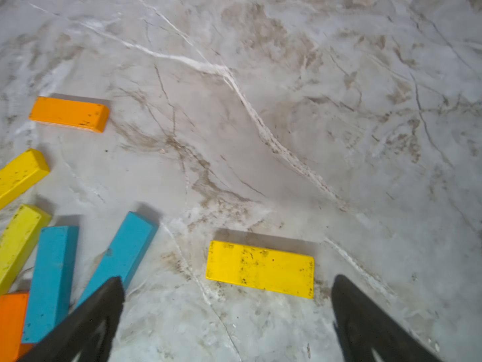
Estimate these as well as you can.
**Question:** How much farther forward along the tool axis is the bottom orange block at 14,314 than the fingertips?
**Answer:** 59 mm

**Question:** How much farther forward along the tool axis is the teal block at 50,293 than the fingertips?
**Answer:** 68 mm

**Question:** How should I move — left/right, up/down — so the gripper aims at the teal block at 50,293?
**Answer:** Left 164 mm, down 104 mm

**Question:** Could you tell me how far to the left or right the bottom orange block at 14,314 is from the fingers?
**Answer:** Left 196 mm

**Question:** To aim straight at the bottom orange block at 14,314, how far up or down in the end effector's frame should the gripper travel?
**Answer:** Down 119 mm

